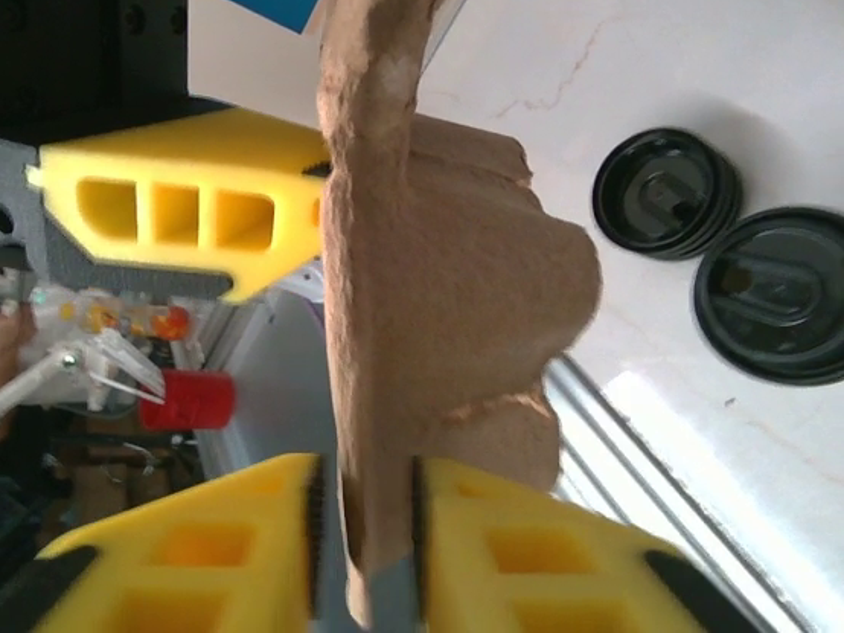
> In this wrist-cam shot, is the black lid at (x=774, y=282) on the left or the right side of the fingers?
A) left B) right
B
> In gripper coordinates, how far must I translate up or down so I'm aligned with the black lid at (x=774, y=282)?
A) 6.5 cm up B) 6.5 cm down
B
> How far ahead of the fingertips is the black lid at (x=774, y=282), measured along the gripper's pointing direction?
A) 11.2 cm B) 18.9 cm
B
